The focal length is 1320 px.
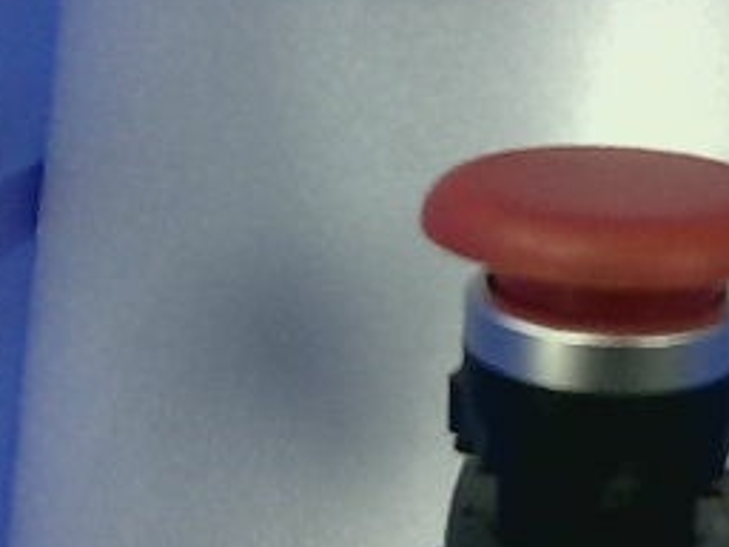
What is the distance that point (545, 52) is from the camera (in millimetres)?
180

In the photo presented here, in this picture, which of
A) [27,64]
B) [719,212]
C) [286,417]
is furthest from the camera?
[286,417]

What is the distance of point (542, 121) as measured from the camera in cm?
18.2

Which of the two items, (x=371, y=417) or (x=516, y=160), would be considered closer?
(x=516, y=160)

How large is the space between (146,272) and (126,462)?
0.030 m

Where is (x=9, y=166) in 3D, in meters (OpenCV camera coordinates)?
(-0.046, -0.014, 0.178)

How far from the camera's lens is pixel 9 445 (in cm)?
20.0

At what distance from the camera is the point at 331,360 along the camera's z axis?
0.640 ft

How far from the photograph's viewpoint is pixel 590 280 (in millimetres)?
131

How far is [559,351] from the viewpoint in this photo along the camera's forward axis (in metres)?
0.133

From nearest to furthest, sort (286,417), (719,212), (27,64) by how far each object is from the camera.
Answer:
(719,212)
(27,64)
(286,417)

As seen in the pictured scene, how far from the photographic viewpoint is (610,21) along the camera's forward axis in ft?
0.582

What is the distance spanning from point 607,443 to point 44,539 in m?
0.106

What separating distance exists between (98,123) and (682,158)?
84mm

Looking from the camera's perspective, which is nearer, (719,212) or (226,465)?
(719,212)

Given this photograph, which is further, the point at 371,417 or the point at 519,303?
the point at 371,417

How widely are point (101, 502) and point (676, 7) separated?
11.1 centimetres

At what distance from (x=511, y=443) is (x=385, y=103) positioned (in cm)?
6.2

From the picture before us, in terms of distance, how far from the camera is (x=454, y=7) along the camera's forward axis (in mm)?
180

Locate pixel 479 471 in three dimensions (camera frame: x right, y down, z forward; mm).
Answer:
(13, 22, 153)

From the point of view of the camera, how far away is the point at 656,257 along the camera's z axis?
0.130 m

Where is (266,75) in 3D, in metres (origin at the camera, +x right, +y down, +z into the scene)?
(-0.014, -0.028, 0.185)
